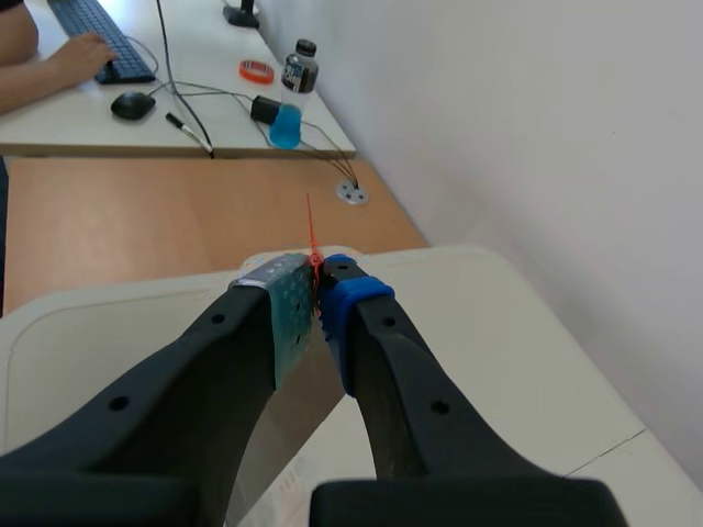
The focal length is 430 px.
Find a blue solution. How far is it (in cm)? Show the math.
Position in the image: (283, 134)
Edge pixels: (284, 148), (287, 104)
Span in the image = √((287 - 284)² + (148 - 104)²) = 44 px
Actual span ≈ 9.2 cm
Distance = focal length · actual span / span in the image = 430 · 9.2 / 44 = 89.9 cm
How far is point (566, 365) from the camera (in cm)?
47.2
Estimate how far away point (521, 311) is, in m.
0.508
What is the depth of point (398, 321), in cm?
9.2
